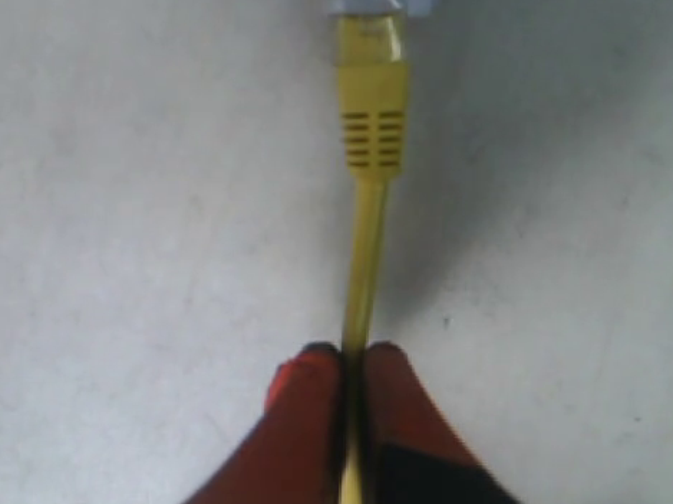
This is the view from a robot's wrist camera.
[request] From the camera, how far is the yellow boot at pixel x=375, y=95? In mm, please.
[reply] 101 mm
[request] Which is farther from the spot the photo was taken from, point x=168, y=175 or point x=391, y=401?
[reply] Point x=168, y=175
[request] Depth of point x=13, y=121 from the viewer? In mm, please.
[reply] 126 mm
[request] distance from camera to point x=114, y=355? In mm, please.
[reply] 141 mm
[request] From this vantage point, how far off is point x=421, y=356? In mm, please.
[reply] 143 mm
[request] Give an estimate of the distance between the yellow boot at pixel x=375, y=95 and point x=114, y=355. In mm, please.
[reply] 76 mm
